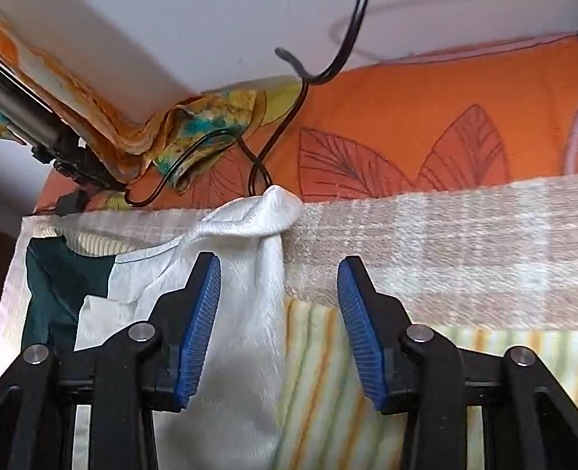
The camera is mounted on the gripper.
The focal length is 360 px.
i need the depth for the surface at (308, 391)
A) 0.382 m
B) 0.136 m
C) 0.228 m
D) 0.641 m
B) 0.136 m
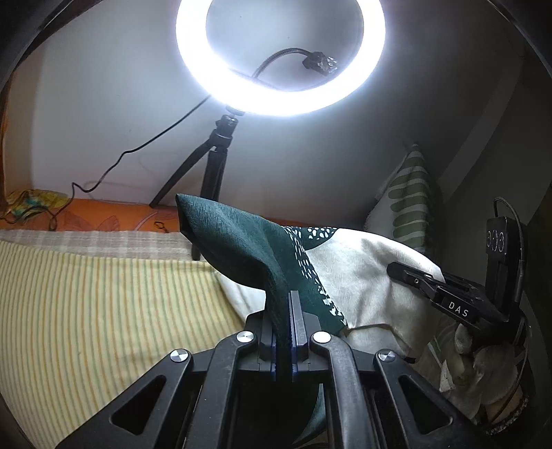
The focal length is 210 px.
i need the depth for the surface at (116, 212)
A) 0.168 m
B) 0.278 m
B) 0.278 m
